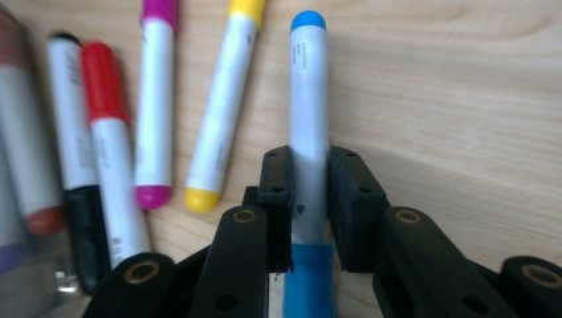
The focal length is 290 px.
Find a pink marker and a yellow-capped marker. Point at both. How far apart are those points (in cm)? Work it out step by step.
Pink marker: pixel (153, 154), depth ≈ 12.7 cm
Yellow-capped marker: pixel (210, 162), depth ≈ 12.2 cm
Offset across the image ≈ 2.7 cm
Depth offset = 12.7 - 12.2 = 0.5 cm
Total distance = √(offset across the image² + depth offset²) = √(2.7² + 0.5²) = 2.7 cm
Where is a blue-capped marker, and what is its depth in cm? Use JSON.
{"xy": [306, 301], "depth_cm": 8.5}
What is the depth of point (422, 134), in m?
0.122
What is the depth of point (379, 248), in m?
0.074
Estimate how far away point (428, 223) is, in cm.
6.8
